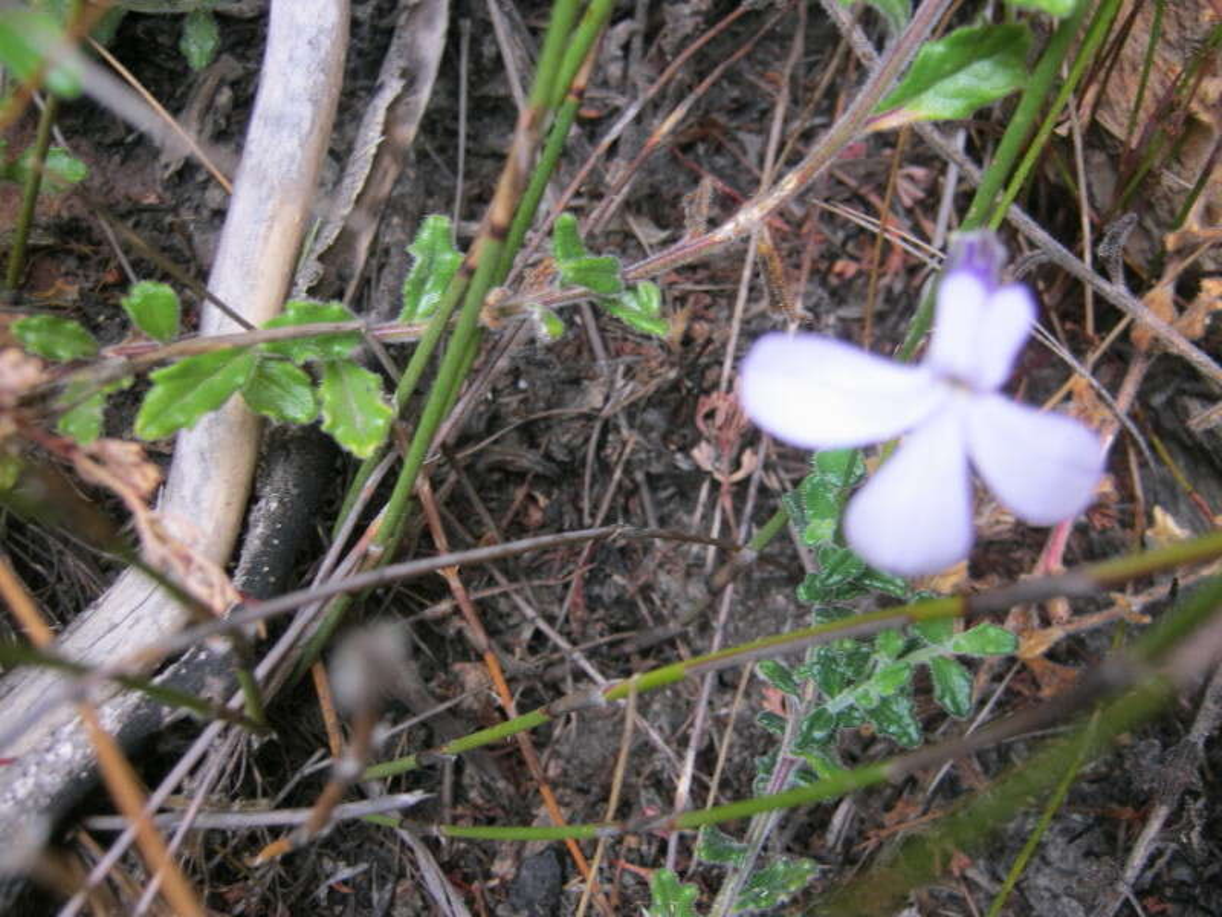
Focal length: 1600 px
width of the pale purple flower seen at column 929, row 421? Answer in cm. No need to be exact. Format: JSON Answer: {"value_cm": 2}
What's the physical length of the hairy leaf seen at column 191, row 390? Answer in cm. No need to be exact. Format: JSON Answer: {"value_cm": 1}
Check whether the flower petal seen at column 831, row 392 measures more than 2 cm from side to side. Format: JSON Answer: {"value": false}
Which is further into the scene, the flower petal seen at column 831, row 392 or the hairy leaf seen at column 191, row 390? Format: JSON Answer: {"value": "hairy leaf"}
